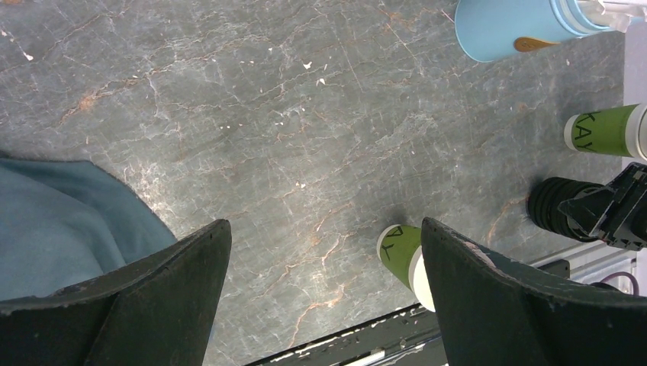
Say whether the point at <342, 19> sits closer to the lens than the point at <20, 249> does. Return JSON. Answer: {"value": false}
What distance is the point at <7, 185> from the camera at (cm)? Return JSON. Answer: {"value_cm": 26.1}
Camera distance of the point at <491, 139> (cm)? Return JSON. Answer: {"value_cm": 50.5}
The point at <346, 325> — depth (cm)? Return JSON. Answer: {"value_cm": 45.4}
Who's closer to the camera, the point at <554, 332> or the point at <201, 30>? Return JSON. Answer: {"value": "point at <554, 332>"}
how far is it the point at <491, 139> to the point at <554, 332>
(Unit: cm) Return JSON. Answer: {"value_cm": 49.9}
